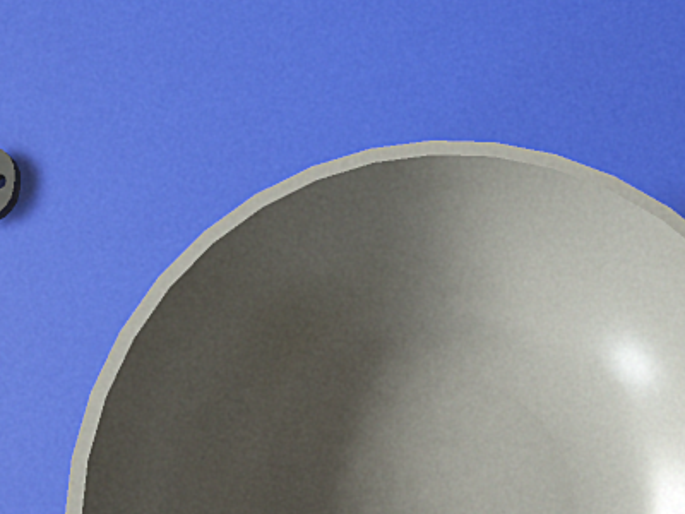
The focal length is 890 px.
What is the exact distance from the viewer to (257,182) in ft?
0.72

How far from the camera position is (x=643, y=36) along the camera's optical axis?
0.22 meters

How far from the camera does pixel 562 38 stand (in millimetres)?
225

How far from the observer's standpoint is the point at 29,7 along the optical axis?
23.7 centimetres

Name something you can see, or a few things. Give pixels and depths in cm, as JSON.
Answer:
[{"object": "bowl", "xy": [466, 412], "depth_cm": 19.8}]

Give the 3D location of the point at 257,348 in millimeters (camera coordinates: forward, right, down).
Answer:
(194, -18, 20)

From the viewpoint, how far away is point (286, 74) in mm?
227

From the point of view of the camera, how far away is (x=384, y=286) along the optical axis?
19.9cm

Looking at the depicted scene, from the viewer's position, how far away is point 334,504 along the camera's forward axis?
195 millimetres

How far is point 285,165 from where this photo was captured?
0.22 meters
